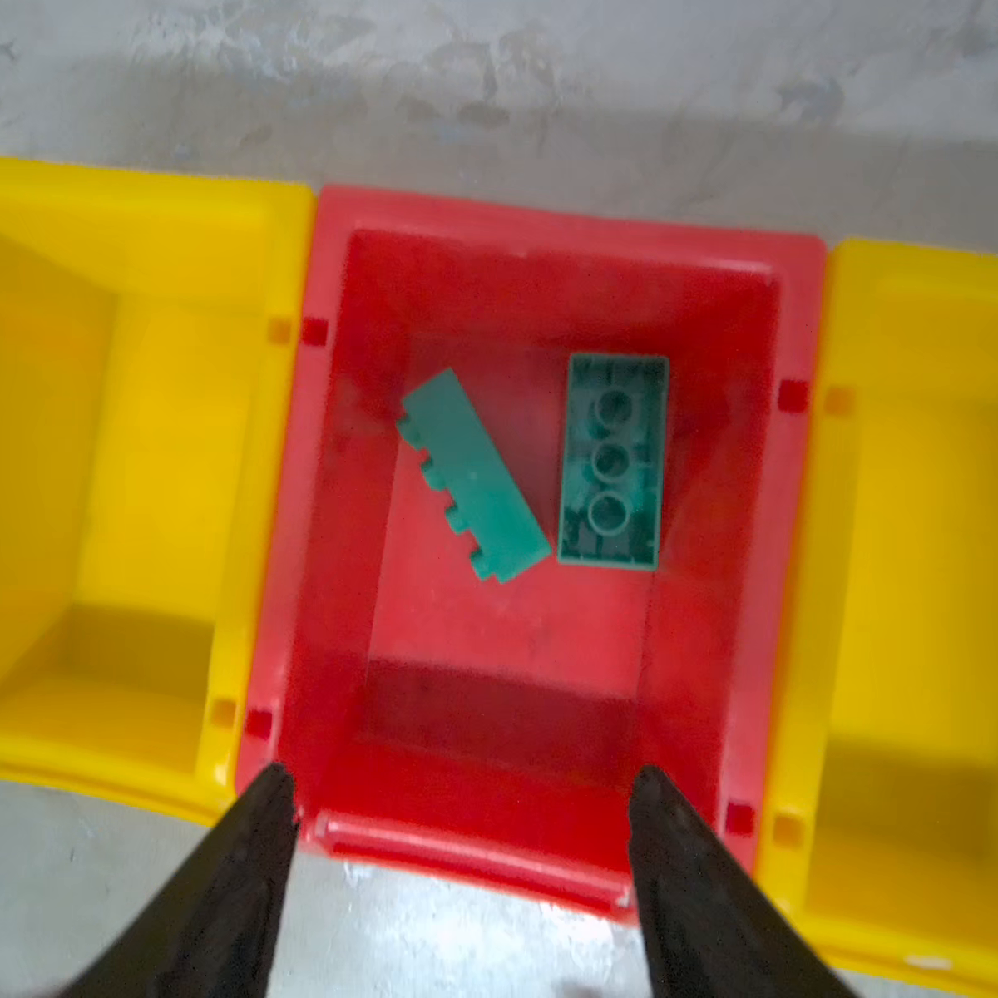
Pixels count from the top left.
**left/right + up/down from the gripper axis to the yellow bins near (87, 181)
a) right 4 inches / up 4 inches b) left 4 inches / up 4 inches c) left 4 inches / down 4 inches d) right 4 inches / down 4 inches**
b

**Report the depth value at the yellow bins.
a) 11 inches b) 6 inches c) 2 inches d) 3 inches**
b

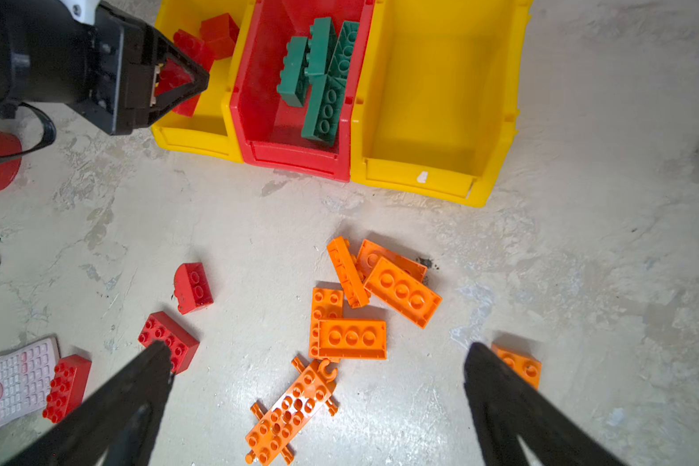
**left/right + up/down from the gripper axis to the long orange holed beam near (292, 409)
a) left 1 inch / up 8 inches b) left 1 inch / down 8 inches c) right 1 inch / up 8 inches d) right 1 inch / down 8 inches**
b

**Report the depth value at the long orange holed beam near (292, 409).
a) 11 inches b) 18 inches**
a

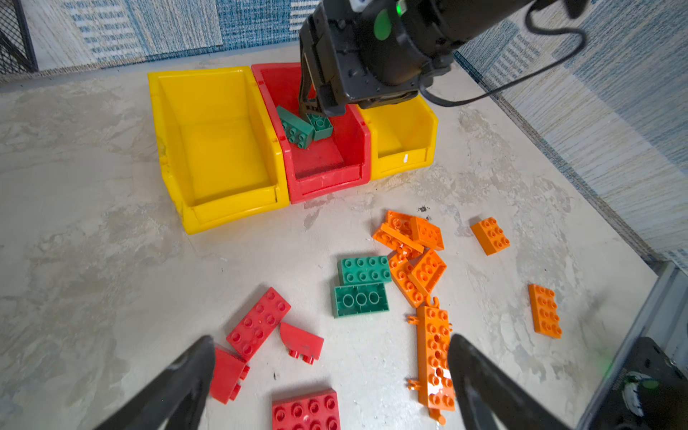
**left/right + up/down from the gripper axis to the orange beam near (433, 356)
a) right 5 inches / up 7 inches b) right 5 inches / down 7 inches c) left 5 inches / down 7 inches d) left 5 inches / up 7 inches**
b

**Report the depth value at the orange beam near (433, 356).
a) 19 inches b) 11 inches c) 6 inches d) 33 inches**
b

